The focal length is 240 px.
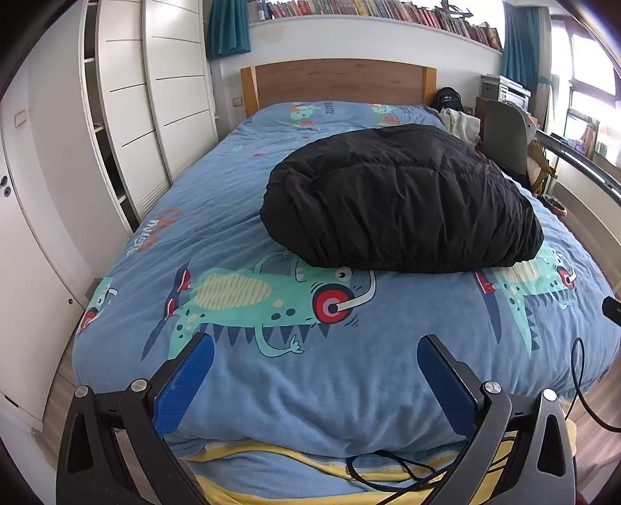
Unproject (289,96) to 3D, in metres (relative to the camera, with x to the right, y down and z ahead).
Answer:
(-0.212, -1.368, 1.585)

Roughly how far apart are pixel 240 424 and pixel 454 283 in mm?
386

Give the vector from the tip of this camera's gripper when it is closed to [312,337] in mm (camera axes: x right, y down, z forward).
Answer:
(-4, 66, 189)

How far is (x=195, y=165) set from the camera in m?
0.934

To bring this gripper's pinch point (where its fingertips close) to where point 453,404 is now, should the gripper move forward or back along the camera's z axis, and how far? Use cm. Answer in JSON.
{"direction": "back", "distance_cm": 6.2}

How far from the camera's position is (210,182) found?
737 millimetres

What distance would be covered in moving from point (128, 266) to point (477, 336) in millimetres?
735

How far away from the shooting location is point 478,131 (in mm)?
1300

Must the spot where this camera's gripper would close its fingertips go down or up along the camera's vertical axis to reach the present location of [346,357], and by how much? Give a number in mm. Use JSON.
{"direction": "down", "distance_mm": 87}

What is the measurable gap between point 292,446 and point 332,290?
0.774 feet

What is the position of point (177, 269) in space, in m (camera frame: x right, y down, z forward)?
(-0.283, 0.009, 0.432)

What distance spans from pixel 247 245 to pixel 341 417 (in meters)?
0.350

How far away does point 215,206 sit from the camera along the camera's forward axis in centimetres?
60.1

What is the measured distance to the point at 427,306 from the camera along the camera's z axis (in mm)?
335

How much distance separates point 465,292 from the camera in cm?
34.1

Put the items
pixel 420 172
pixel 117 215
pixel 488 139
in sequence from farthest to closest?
pixel 488 139, pixel 117 215, pixel 420 172

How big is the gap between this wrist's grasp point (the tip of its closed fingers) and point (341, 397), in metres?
0.184

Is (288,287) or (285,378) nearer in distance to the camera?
(285,378)

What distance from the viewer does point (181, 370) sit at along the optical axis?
77mm

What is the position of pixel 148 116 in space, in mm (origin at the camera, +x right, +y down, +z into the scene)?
(-901, -799, 858)

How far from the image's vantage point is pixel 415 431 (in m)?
0.233

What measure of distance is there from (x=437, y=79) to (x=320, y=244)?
211.7 centimetres

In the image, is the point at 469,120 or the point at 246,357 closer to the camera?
the point at 246,357

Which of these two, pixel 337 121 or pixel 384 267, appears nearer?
pixel 384 267

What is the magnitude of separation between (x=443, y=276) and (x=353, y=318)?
0.179 m

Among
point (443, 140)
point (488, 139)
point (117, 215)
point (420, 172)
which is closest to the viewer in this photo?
point (420, 172)

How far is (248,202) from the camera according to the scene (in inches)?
23.38
